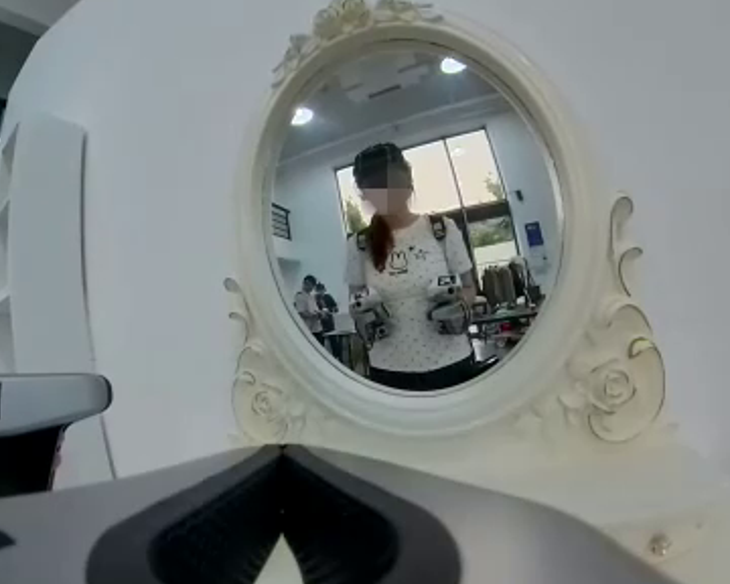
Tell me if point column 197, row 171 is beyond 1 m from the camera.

Nope

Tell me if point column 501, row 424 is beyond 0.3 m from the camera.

Yep

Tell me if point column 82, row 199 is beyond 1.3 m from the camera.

Nope

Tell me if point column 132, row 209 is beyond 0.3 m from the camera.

Yep

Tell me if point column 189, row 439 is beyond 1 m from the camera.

Nope

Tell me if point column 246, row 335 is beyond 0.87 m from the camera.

Nope

